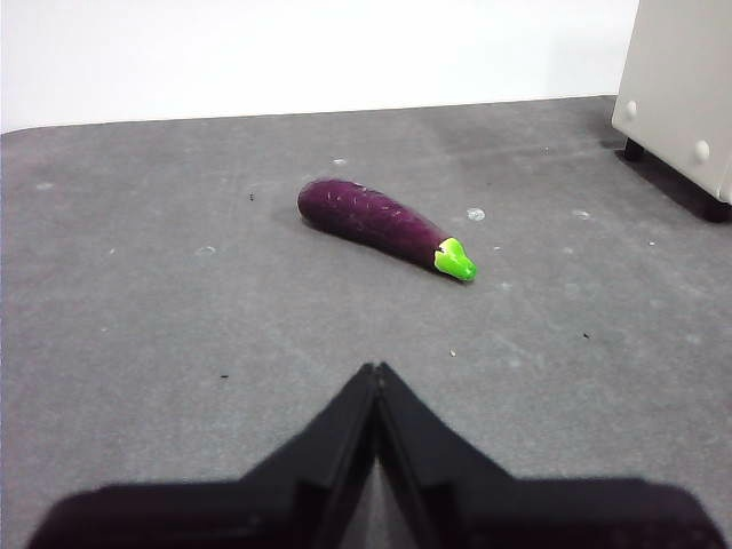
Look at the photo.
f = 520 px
Input: In this picture, the eggplant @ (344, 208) is left of the gripper or right?
Output: left
Input: Given the gripper's current pointing direction, how far ahead of the fingertips is the eggplant? Use millimeters. Just the number.
Output: 291
